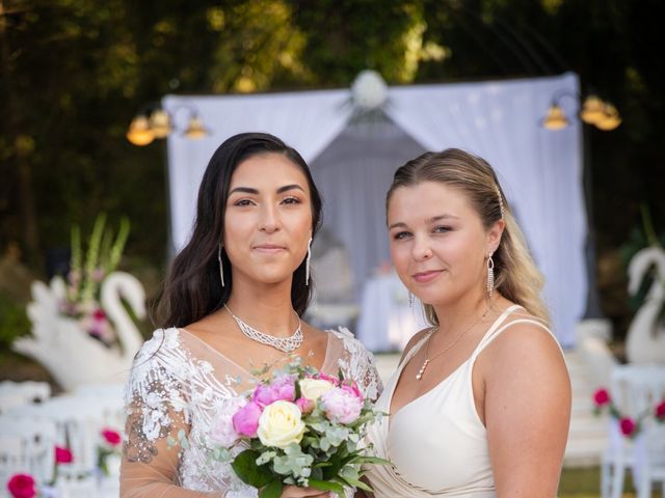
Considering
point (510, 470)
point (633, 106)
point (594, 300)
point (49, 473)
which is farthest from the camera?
point (633, 106)

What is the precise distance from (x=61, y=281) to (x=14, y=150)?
6.25 meters

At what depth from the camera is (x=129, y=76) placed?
1631cm

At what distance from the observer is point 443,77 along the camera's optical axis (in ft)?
51.5

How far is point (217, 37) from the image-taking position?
1534 cm

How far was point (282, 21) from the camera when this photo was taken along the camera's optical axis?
14664 millimetres

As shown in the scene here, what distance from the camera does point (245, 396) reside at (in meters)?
2.44

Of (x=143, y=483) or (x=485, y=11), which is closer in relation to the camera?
(x=143, y=483)

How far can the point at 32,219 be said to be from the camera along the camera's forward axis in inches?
658

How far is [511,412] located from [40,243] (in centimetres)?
1665

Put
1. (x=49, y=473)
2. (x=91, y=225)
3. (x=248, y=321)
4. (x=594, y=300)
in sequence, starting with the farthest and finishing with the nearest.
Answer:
(x=91, y=225) > (x=594, y=300) > (x=49, y=473) > (x=248, y=321)

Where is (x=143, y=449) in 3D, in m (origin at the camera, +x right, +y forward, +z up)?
(-0.49, 2.63, -0.52)

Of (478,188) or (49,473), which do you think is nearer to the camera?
(478,188)

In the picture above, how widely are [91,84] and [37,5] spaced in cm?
975

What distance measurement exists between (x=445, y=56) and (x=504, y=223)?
13181 mm

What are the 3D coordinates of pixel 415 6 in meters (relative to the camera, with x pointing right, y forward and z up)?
(1.17, 14.29, 3.43)

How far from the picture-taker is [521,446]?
2.49 meters

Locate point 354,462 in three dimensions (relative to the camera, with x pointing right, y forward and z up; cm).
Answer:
(5, 240, -51)

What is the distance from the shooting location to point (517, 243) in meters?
2.95

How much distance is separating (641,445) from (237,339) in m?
4.75

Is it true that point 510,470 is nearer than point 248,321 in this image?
Yes

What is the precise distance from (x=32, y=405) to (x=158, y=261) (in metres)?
12.3

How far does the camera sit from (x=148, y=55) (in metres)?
16.0
